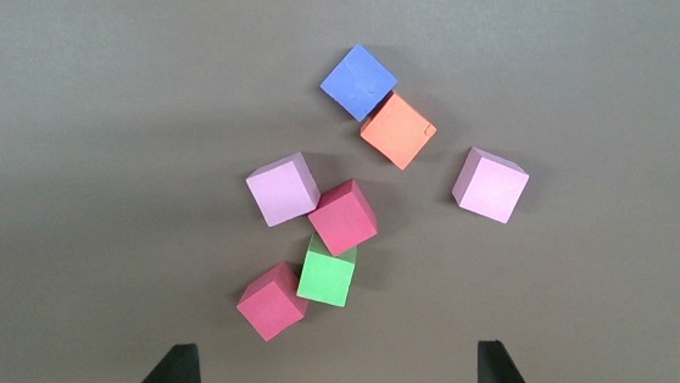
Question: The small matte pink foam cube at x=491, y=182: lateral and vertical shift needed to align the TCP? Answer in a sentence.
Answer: To line the gripper up with the small matte pink foam cube at x=491, y=182, it should move 150 mm to the right and 12 mm up.

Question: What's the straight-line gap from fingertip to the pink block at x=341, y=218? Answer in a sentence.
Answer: The Euclidean distance from the gripper fingertips to the pink block at x=341, y=218 is 380 mm.

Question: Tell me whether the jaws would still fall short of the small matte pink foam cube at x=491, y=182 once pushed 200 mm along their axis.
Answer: Yes

